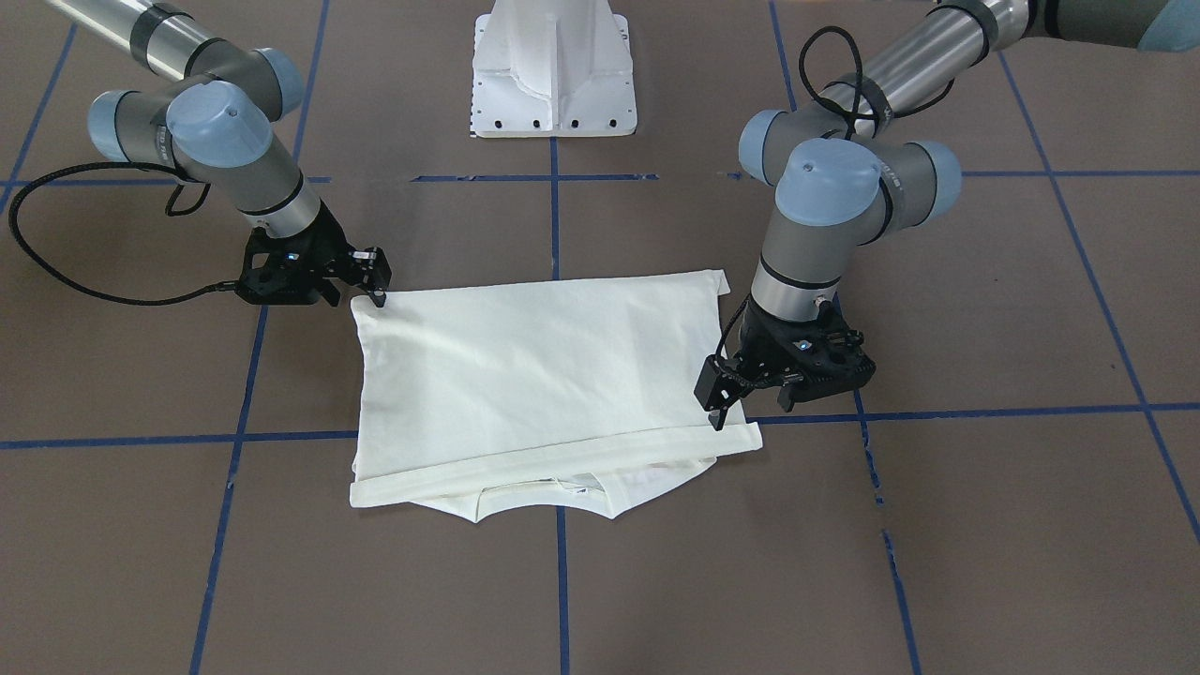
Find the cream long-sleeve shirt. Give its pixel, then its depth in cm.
(478, 403), 82.9 cm
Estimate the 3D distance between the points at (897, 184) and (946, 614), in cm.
51.9
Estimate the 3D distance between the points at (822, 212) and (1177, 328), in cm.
77.3
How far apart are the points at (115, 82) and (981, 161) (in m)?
1.406
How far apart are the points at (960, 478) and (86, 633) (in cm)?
104.4
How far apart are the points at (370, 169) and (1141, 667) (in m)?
1.192
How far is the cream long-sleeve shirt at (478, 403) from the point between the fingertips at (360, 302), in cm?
21.7
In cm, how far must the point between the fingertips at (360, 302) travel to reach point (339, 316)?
4.0
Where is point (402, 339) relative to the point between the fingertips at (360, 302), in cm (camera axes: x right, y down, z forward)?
6.3, 5.1, -1.9
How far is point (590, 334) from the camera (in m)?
0.876
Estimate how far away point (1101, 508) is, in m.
0.816
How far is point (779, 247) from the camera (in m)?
0.568
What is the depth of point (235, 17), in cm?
111.2
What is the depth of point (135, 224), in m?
0.932
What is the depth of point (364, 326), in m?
0.855
